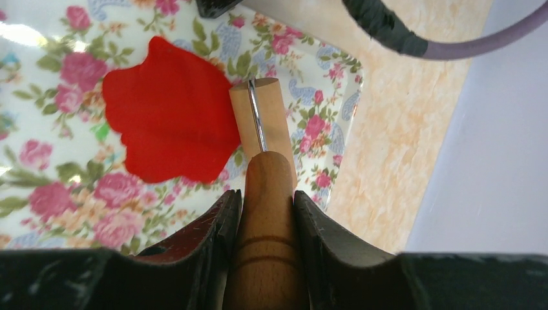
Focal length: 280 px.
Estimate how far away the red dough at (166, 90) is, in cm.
21.2
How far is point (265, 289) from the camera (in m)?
0.084
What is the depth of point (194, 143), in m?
0.229
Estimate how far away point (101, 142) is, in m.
0.196
